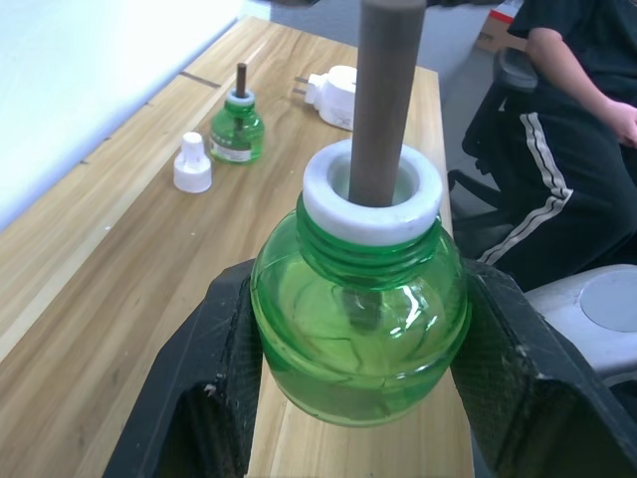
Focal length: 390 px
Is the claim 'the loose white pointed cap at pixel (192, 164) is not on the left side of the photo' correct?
no

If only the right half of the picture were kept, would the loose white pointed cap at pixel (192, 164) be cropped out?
yes

